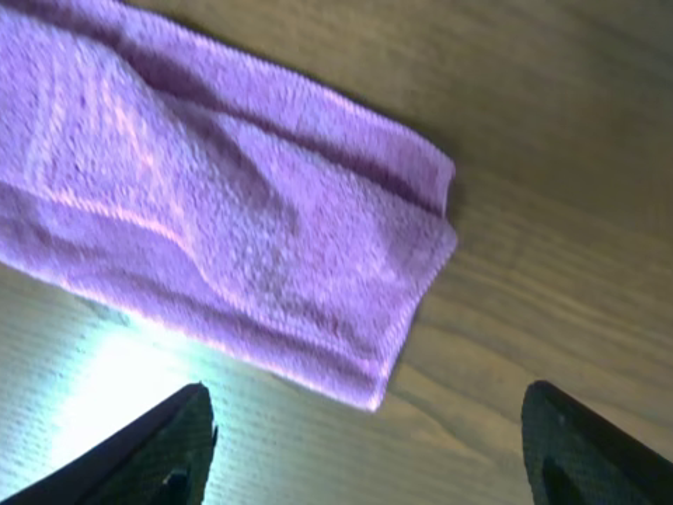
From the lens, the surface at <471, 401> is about 8 inches away.
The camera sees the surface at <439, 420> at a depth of 8 inches.
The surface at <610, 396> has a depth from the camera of 8 inches.
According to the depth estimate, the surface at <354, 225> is 8 inches from the camera.
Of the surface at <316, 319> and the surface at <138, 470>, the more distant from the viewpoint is the surface at <316, 319>.
